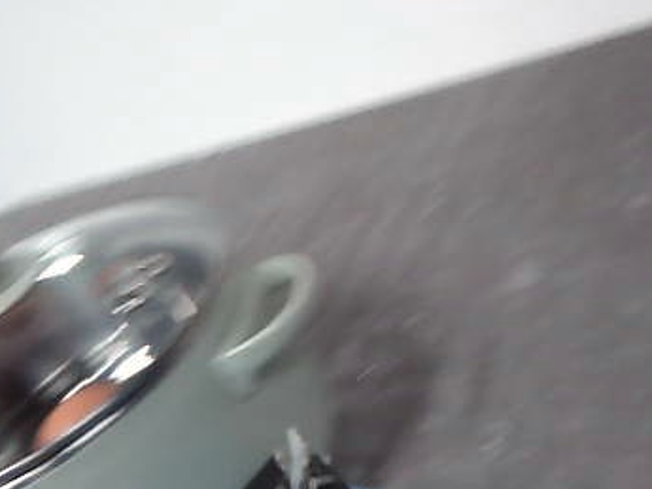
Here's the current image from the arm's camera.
Find the depth of the point at (271, 42).
86.6 centimeters

What's the camera depth reading for the point at (552, 80)?
72.4 centimeters

From where the camera stands, is the point at (169, 382) or the point at (225, 29) closer?
The point at (169, 382)

The point at (624, 357) and the point at (465, 61): which one is nearer to the camera?
The point at (624, 357)

Where along the depth axis is the point at (603, 365), counting from the camera?
43.0 centimeters

Say how far the point at (465, 61) is from the point at (624, 357).
44.6 centimeters

